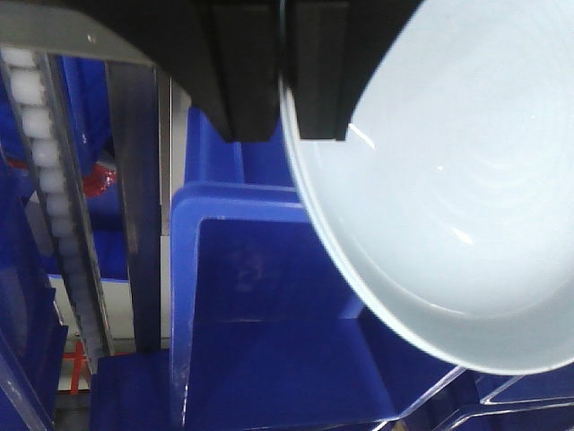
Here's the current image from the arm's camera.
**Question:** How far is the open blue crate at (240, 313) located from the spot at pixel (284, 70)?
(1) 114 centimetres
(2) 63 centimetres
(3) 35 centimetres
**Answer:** 2

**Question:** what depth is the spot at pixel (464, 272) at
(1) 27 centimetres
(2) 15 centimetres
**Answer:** 2

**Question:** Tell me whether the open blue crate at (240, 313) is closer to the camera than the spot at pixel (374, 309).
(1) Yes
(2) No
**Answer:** 2

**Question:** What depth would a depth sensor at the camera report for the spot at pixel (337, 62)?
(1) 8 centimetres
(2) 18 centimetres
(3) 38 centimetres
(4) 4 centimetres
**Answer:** 1

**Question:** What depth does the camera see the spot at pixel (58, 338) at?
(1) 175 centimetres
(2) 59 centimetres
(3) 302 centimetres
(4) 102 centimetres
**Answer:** 2

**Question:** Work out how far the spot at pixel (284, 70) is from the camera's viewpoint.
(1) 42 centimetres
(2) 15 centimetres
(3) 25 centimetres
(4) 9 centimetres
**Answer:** 4

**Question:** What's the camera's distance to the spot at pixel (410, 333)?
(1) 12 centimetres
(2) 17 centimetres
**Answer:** 1

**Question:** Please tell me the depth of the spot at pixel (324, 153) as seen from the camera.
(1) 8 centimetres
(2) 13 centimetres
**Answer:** 2

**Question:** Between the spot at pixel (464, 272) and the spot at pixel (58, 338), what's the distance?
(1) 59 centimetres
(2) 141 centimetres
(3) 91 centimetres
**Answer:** 1

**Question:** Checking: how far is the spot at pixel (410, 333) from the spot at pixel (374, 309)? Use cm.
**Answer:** 1 centimetre

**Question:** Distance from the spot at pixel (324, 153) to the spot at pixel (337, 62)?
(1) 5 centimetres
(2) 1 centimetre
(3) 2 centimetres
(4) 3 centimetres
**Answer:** 1

